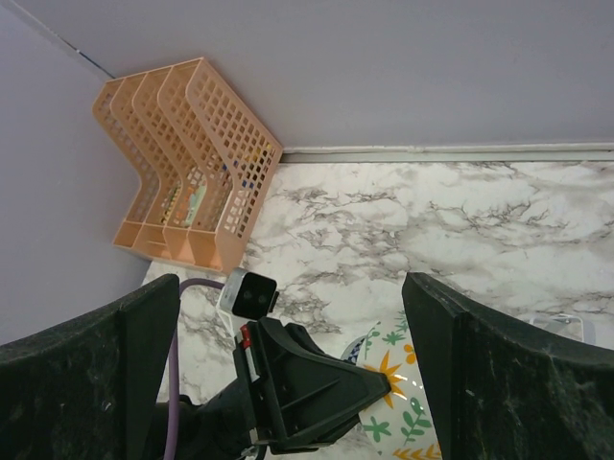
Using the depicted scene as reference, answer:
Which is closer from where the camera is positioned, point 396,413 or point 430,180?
point 396,413

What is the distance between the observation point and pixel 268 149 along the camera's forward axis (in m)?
0.831

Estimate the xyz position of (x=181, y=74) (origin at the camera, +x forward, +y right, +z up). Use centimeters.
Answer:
(69.7, -23.6, 29.3)

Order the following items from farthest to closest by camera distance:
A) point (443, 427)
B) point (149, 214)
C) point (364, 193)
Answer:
1. point (149, 214)
2. point (364, 193)
3. point (443, 427)

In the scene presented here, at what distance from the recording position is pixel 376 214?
67.8 cm

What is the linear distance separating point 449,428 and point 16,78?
35.98 inches

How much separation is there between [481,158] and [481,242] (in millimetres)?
154

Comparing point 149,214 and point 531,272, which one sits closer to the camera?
point 531,272

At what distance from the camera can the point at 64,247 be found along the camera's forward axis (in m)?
0.802

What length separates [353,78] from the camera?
1.968 feet

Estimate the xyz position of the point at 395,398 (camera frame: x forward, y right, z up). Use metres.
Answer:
(0.243, 0.056, -0.108)

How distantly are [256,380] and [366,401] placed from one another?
8.8 centimetres

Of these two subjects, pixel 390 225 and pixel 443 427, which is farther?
pixel 390 225

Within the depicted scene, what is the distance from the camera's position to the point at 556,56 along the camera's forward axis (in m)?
0.453

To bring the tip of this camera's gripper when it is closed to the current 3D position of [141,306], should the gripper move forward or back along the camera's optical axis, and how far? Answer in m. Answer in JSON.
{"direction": "back", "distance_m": 0.035}

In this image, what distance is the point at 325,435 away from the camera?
269 mm

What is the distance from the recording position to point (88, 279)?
2.786 ft

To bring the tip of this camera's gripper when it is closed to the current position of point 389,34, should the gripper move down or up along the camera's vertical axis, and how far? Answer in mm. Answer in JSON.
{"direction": "up", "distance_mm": 284}

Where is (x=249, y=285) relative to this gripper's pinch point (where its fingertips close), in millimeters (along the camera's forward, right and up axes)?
(199, -47, -31)

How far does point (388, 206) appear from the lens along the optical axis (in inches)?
26.50

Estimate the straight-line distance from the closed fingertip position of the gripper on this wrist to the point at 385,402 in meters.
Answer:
0.147

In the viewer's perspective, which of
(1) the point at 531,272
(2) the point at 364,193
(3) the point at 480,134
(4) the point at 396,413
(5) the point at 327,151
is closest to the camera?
(4) the point at 396,413

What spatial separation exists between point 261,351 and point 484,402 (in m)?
0.237

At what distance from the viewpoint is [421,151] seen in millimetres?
690

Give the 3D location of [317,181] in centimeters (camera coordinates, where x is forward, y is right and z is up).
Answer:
(78.0, 1.7, 10.3)

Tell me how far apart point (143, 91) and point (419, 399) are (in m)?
0.739

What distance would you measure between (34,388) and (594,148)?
686 millimetres
